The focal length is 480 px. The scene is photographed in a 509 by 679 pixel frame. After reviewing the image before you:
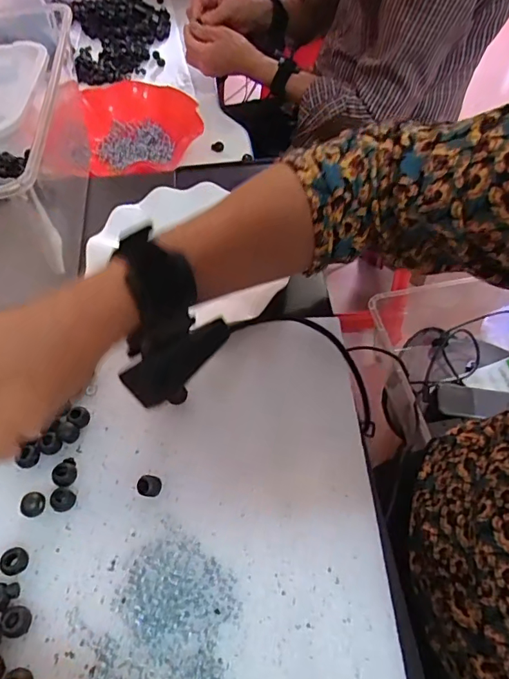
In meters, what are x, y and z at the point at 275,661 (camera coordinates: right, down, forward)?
(0.012, 0.178, 0.263)

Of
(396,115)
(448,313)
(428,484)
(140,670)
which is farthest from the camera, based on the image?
(448,313)

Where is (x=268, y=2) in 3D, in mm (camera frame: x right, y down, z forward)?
(29, -676, 956)

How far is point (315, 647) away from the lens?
0.267m

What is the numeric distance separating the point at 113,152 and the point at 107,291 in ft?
1.990

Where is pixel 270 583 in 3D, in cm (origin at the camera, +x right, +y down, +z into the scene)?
(0.9, 14.7, 28.6)

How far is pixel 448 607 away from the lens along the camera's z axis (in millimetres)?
371

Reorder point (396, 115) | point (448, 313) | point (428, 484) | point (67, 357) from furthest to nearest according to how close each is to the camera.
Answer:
1. point (448, 313)
2. point (396, 115)
3. point (428, 484)
4. point (67, 357)

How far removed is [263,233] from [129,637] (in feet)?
0.802

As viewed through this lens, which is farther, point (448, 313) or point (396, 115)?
point (448, 313)

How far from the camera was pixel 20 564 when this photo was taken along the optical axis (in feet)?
0.955

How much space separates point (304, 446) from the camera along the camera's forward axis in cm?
33.8

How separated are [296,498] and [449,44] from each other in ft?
2.297

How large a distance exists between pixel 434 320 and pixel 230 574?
861 millimetres

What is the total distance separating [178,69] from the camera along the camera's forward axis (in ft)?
3.095

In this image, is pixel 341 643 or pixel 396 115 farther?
pixel 396 115

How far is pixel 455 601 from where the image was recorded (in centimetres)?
36.4

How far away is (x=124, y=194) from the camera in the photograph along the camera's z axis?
1.832ft

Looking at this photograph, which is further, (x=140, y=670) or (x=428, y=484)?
(x=428, y=484)

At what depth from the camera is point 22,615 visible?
0.273 metres

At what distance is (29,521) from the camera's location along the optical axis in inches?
12.19

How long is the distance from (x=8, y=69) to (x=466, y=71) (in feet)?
2.431

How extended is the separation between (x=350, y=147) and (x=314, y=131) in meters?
0.540
